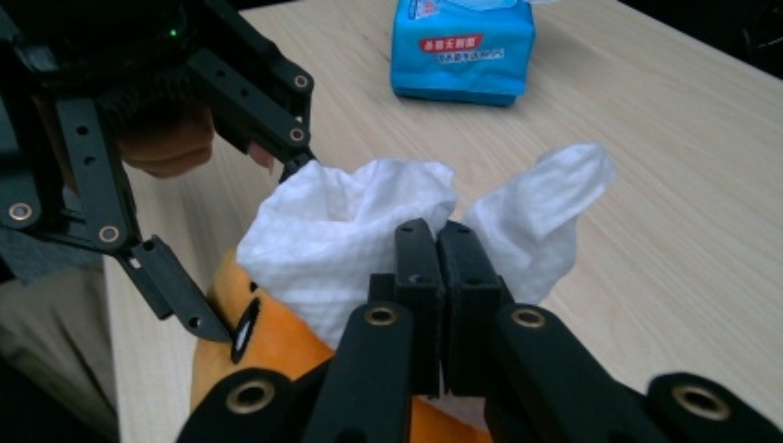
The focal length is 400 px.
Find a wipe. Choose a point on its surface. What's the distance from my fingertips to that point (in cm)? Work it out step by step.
Where the fingertips would meet: at (423, 244), depth ≈ 11.2 cm
Wipe: at (460, 39), depth ≈ 31.4 cm
Forward = object depth - fingertip depth = 31.4 - 11.2 = 20.2 cm
Right of the fingertips ≈ 4.5 cm
Down from the fingertips ≈ -14.9 cm
Straight-line distance = sqrt(forward^2 + right^2 + down^2) = sqrt(20.2^2 + 4.5^2 + (-14.9)^2) = 25.5 cm
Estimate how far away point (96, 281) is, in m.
0.329
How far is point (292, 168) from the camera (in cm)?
15.0
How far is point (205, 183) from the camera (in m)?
0.280
